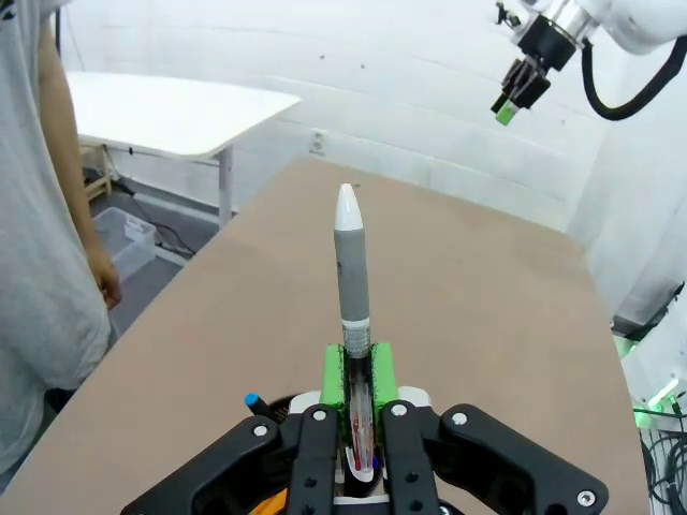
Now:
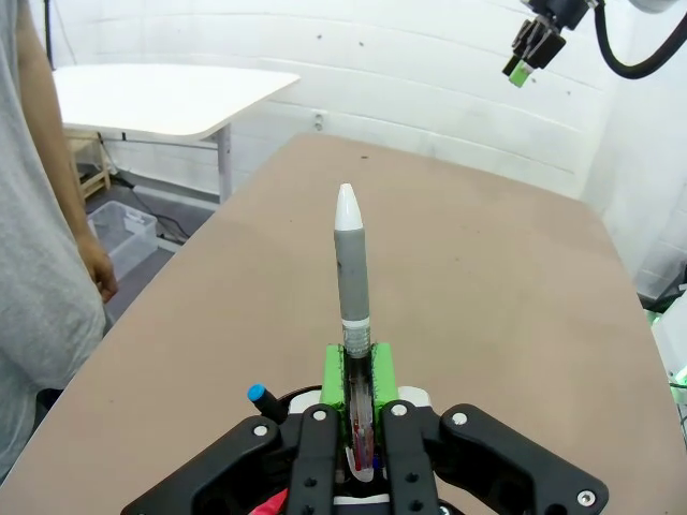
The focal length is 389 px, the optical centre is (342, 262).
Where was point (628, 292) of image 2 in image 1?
[601, 321]
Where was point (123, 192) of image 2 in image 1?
[124, 199]
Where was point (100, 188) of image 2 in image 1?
[101, 193]
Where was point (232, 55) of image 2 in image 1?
[237, 71]
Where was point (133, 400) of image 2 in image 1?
[142, 402]
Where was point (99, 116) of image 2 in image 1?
[107, 129]
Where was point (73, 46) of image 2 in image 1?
[81, 51]
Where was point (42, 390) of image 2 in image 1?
[50, 389]
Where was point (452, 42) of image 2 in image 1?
[451, 69]
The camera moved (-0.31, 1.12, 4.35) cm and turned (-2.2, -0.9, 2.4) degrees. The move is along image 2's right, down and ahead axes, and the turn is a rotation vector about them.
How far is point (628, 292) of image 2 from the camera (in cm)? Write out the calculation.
Same point in image 1: (601, 321)
Lens distortion: too large to triangulate
Depth: about 44.6 cm
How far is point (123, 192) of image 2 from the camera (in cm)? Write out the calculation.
Same point in image 1: (124, 199)
Lens distortion: too large to triangulate
Depth: about 210.7 cm
